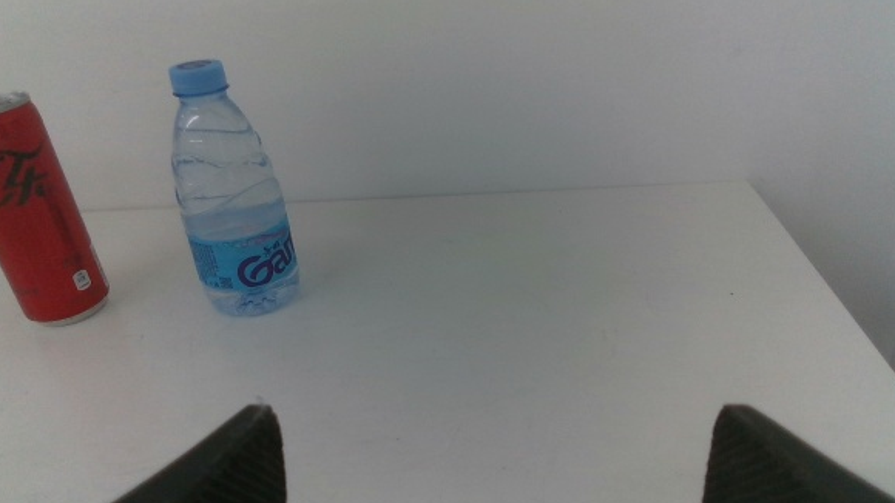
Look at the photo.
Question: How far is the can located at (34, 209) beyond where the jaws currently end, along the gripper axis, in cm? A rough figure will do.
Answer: Around 33 cm to go.

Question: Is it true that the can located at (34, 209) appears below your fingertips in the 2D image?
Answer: No.

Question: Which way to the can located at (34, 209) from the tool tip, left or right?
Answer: I'd say left.

